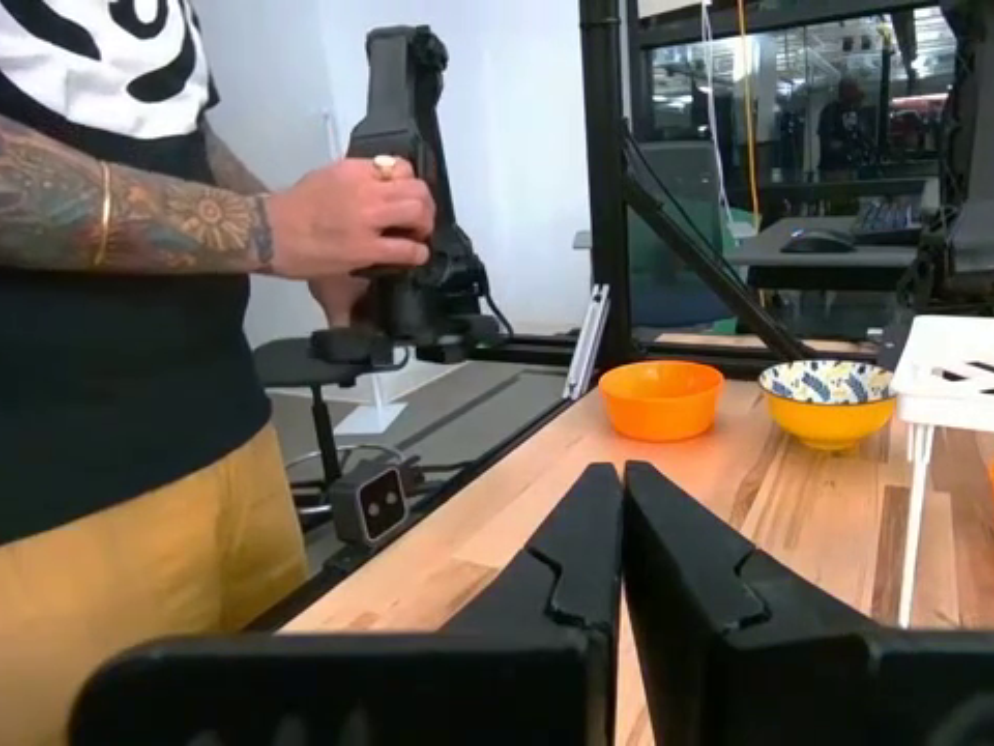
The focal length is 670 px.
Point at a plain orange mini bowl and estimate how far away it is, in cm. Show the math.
Location: (665, 403)
Opposite edges: (605, 400), (717, 400)
Size in the image = 717 - 605 = 112 px
Real size ~ 10.4 cm
Distance from the camera = focal length * real size / size in the image = 670 * 10.4 / 112 = 62.2 cm
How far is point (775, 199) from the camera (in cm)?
339.6
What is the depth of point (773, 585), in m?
0.065
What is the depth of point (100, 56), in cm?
40.1
